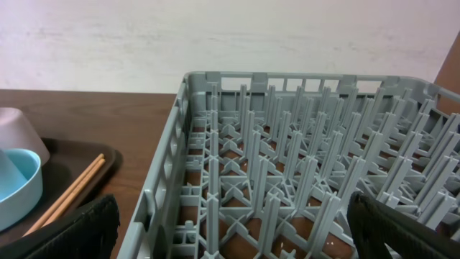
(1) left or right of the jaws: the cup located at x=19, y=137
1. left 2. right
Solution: 1
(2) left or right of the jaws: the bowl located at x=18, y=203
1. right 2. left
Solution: 2
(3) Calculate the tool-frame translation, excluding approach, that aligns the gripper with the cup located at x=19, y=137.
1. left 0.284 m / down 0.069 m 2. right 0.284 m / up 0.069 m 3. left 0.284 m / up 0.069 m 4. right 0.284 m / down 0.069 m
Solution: 1
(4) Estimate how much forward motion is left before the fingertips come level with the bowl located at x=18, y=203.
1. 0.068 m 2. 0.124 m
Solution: 2
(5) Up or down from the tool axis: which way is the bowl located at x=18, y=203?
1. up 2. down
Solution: 2
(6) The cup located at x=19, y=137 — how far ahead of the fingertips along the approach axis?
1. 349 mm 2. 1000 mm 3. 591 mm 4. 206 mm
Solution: 4
